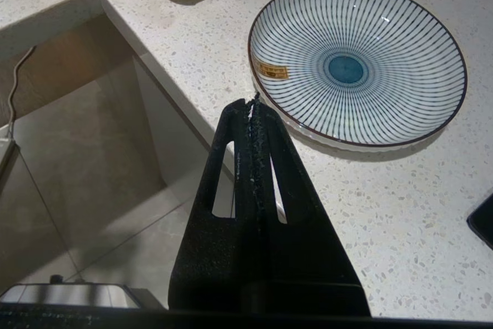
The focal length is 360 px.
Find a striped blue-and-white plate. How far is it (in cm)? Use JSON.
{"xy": [357, 60], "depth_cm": 33.3}
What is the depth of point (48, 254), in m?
1.088
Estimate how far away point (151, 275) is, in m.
1.053
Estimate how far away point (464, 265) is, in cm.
25.5
